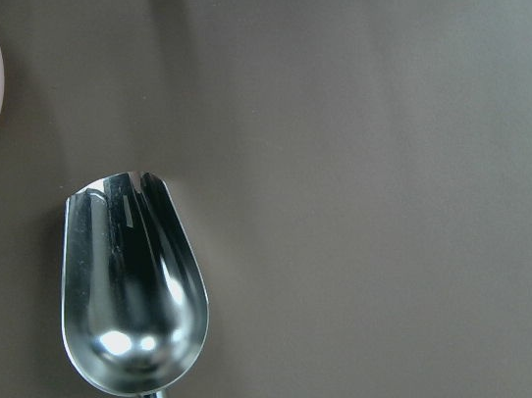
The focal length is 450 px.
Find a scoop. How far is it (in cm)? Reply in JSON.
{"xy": [133, 291], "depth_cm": 31.5}
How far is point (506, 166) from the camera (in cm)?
33.3
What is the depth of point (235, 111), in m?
0.331
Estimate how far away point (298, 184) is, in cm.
33.3
